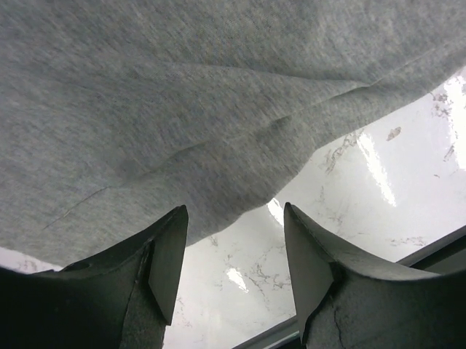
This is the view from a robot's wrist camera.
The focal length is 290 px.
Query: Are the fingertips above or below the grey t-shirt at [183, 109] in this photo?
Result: In the photo, the fingertips are below the grey t-shirt at [183, 109].
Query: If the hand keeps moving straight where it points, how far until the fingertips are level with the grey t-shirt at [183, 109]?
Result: Approximately 0.045 metres.
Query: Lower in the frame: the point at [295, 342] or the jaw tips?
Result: The point at [295, 342] is lower in the frame.
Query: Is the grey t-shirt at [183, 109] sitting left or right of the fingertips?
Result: Left for the grey t-shirt at [183, 109].
